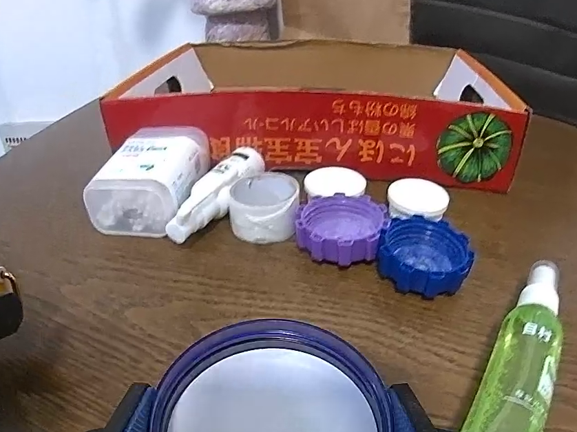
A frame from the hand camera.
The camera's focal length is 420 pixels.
With respect to the purple scalloped cap at pixel (339, 232), does the round blue-rimmed lid at pixel (301, 347) appear down or up in the frame? down
Does the purple scalloped cap at pixel (339, 232) measure over 8 cm across? Return a boolean. false
versus the purple scalloped cap at pixel (339, 232), is the round blue-rimmed lid at pixel (301, 347) farther or closer in camera depth? closer
When the round blue-rimmed lid at pixel (301, 347) is the comparison point, does the box at pixel (385, 111) sit closer to the camera or farther from it? farther
To reach the purple scalloped cap at pixel (339, 232) in this image, which way should the box at pixel (385, 111) go vertically? down
